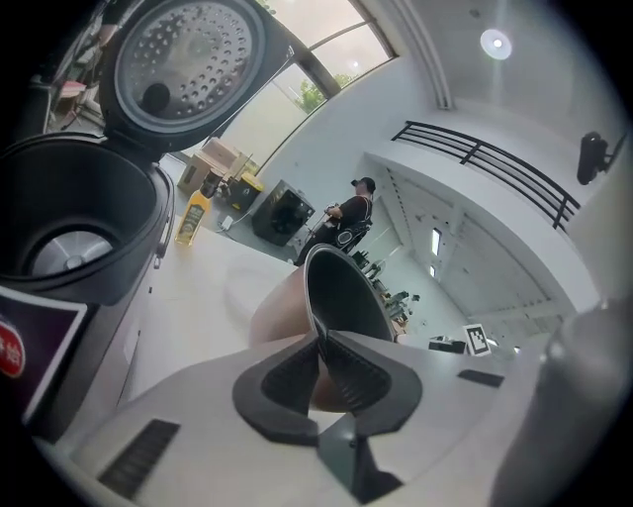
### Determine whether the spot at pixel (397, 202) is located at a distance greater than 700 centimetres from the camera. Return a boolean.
false

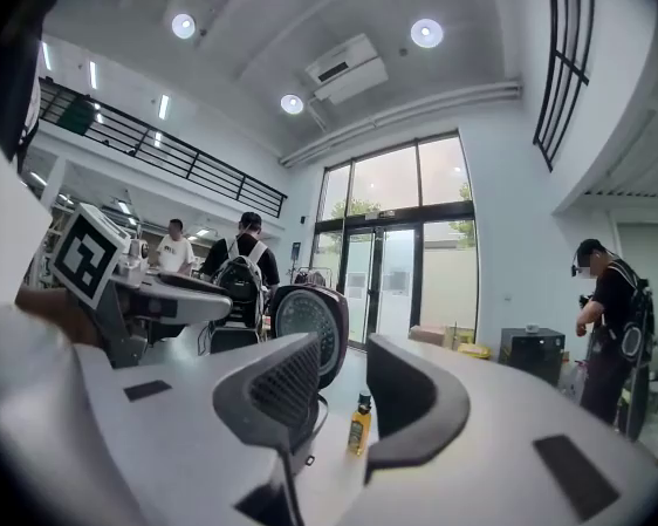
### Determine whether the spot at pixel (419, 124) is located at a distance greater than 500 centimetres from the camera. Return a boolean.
false

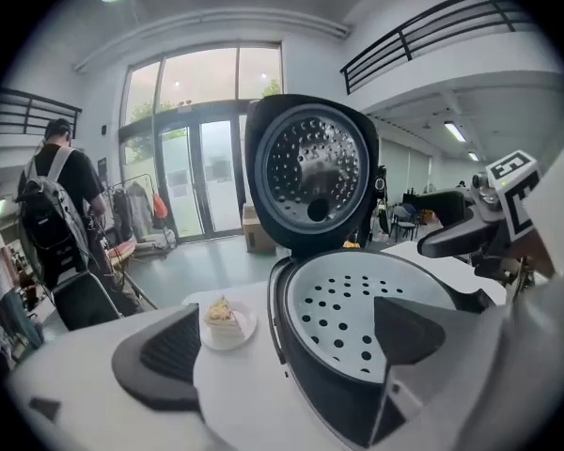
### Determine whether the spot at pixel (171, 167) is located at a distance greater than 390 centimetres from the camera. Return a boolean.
false

